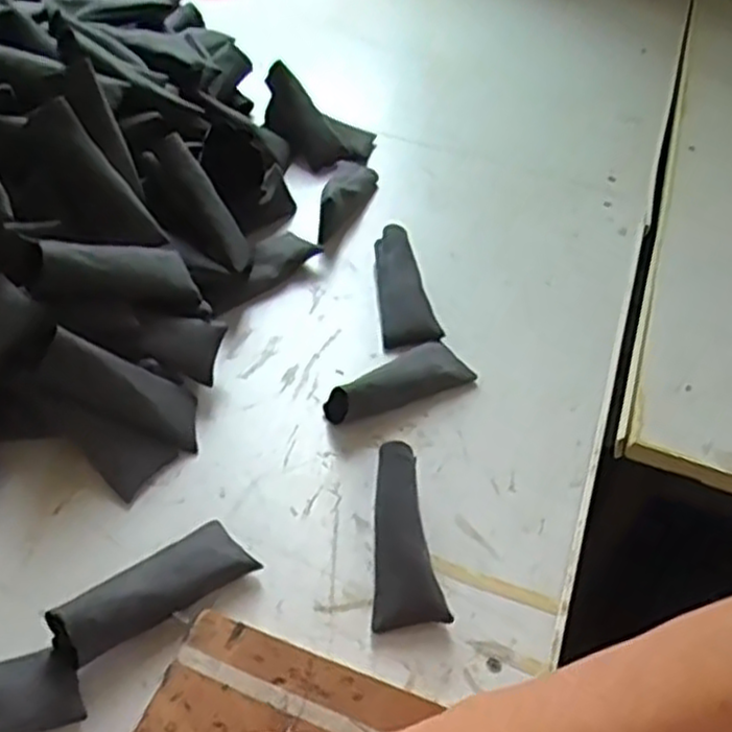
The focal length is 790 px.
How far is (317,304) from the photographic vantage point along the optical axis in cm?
59.9

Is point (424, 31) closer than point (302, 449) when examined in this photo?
No

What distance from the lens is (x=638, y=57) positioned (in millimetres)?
892

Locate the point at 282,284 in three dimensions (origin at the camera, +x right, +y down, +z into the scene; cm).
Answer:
(-6.4, -6.2, 60.4)

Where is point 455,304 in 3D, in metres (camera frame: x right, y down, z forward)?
(0.068, -0.046, 0.592)

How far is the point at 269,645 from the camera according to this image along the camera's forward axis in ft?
1.31

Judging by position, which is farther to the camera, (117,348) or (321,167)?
(321,167)

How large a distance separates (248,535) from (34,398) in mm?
149

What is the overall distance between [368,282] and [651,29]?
55.3 cm

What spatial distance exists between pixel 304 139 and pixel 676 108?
15.52 inches

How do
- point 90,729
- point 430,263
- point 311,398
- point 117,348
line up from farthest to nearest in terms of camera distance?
point 430,263
point 311,398
point 117,348
point 90,729

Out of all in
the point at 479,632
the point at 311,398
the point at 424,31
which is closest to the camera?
the point at 479,632

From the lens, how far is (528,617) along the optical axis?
434mm

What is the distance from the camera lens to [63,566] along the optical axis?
439 mm

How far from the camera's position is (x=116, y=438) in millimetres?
468

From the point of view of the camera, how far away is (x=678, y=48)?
0.90 metres

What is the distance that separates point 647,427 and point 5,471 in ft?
1.33

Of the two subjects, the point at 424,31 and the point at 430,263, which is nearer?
the point at 430,263

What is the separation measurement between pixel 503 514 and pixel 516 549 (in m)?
0.03

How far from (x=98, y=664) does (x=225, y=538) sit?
9.0 centimetres

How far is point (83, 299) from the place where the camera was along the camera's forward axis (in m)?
0.47

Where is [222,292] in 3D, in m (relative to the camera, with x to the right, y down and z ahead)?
(-0.102, -0.052, 0.561)

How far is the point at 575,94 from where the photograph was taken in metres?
0.82
